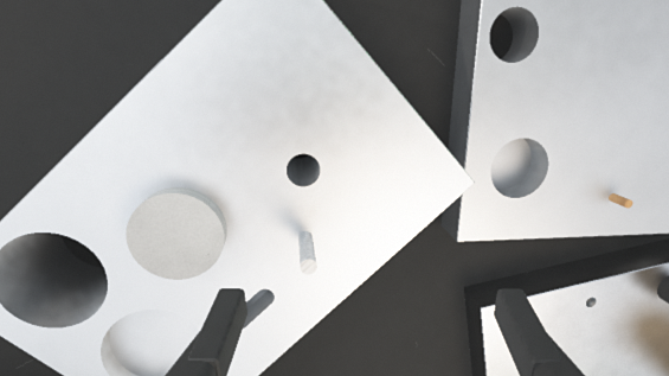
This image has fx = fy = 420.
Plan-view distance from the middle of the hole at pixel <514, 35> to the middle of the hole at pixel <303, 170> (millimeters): 114 mm
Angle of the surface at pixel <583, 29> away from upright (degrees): 90°
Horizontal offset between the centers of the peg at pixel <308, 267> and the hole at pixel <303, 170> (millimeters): 29 mm
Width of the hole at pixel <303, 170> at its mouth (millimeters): 14 mm
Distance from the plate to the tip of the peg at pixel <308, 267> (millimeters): 27 mm
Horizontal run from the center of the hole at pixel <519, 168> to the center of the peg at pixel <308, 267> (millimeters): 113 mm
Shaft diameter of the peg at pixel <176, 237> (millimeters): 36 mm
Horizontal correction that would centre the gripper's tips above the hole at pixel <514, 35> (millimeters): 114 mm
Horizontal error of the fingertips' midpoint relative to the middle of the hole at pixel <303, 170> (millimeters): 25 mm
